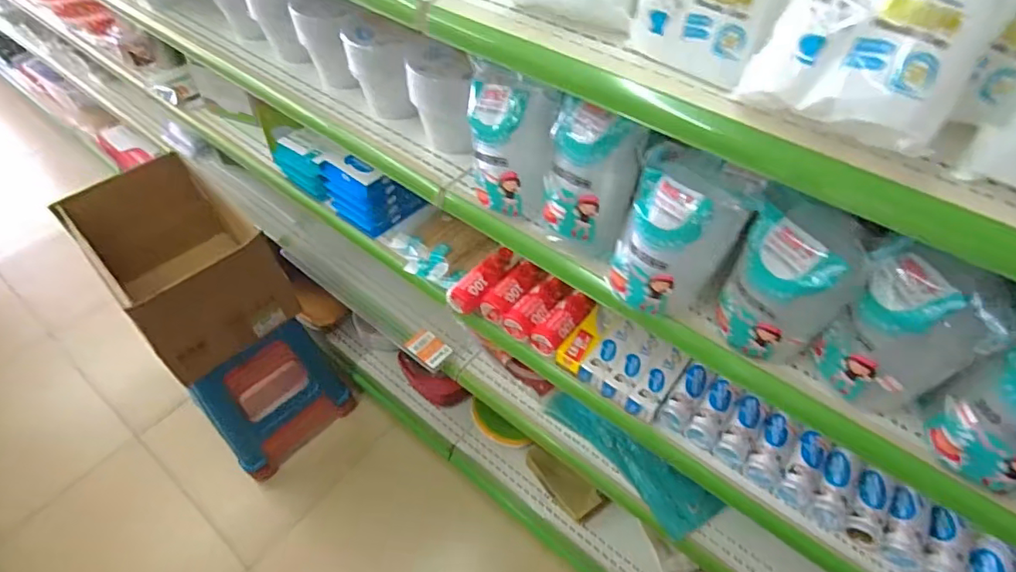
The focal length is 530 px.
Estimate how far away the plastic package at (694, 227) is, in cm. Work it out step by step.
Edge pixels: (707, 152), (652, 312)
True size ≈ 20.0 cm
Apparent size = √((707 - 652)² + (312 - 152)²) = 169 px
Depth = focal length × true size / apparent size = 530 × 20.0 / 169 = 62.7 cm
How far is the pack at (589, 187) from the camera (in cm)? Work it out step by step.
Edge pixels: (611, 112), (573, 248)
True size ≈ 18.4 cm
Apparent size = √((611 - 573)² + (248 - 112)²) = 141 px
Depth = focal length × true size / apparent size = 530 × 18.4 / 141 = 69.2 cm
